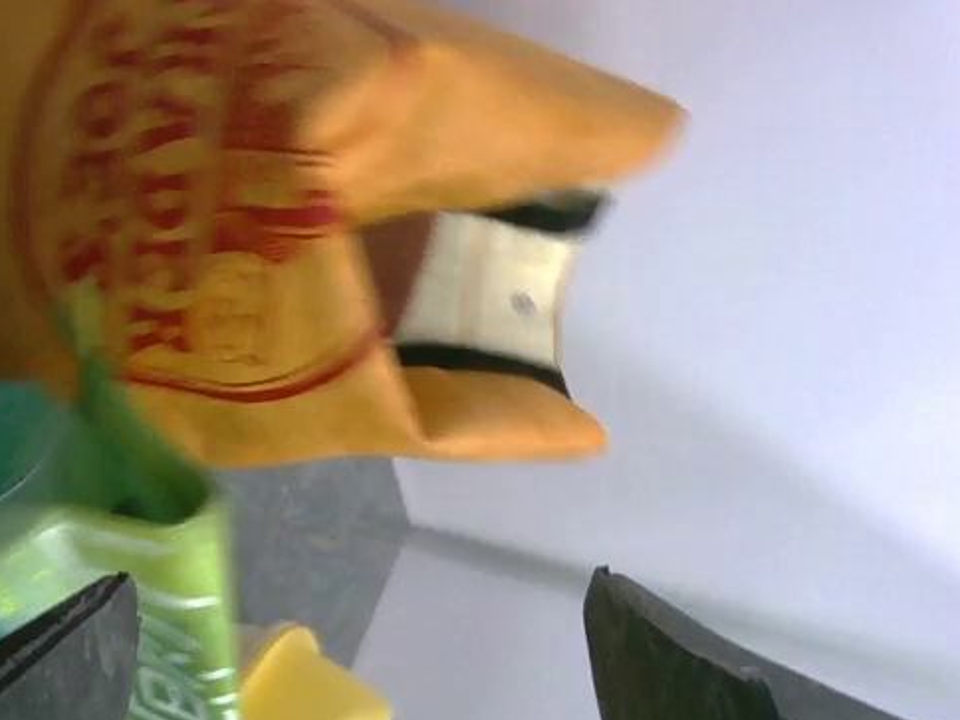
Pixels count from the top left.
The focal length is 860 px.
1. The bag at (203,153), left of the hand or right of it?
Left
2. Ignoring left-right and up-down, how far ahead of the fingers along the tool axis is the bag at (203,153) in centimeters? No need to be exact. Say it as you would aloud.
Sixteen centimetres
